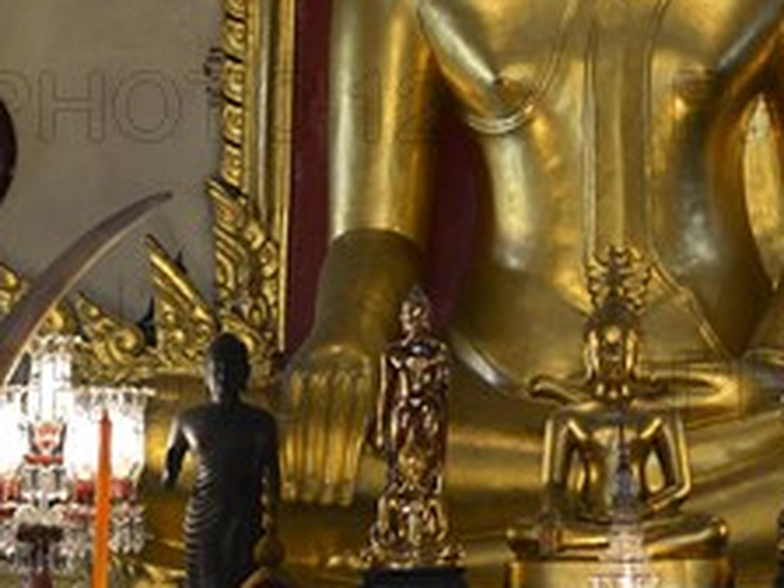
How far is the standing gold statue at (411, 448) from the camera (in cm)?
452.7
